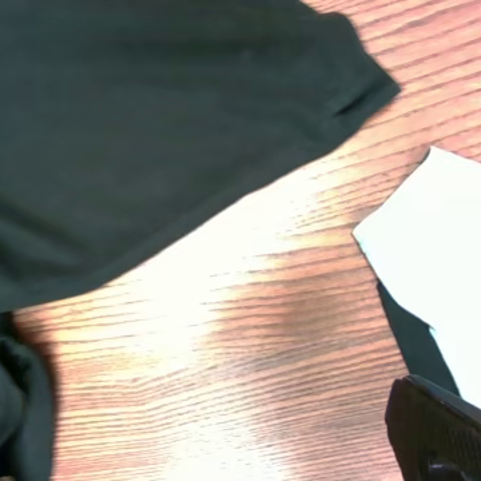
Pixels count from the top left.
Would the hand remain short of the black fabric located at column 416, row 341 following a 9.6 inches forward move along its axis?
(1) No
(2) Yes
(1)
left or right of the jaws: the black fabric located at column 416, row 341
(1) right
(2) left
(1)
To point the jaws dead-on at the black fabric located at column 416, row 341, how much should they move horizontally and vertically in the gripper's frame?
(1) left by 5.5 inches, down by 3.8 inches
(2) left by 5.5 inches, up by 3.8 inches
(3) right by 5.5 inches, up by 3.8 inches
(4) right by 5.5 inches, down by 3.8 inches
(4)
